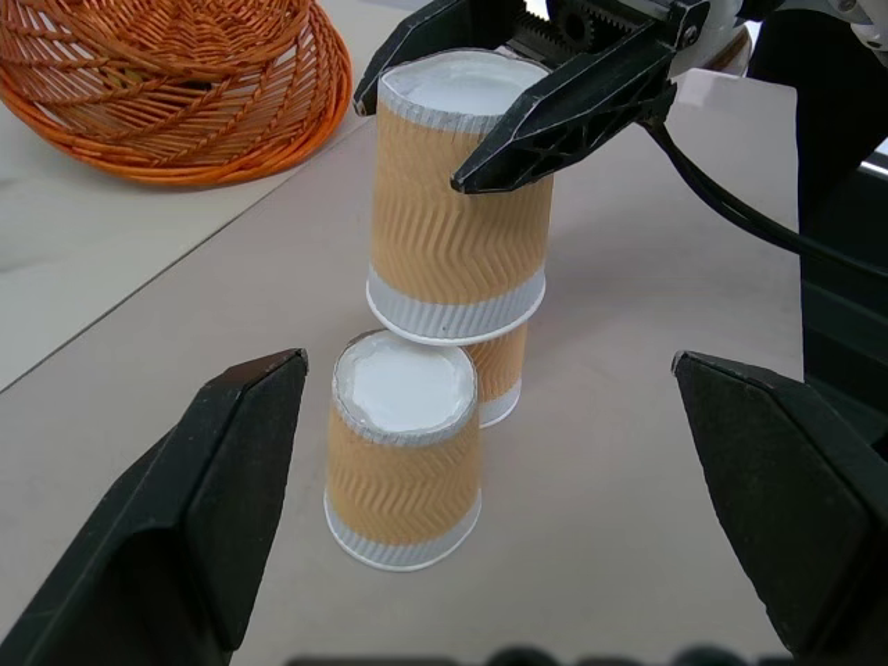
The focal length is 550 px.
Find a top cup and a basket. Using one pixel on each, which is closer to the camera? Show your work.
Top cup: pixel (458, 278), depth ≈ 18.1 cm
Basket: pixel (156, 90), depth ≈ 36.7 cm
Depths: 18.1 < 36.7
Closer: top cup
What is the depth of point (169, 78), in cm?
36.5
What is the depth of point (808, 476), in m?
0.067
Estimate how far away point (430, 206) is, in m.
0.166
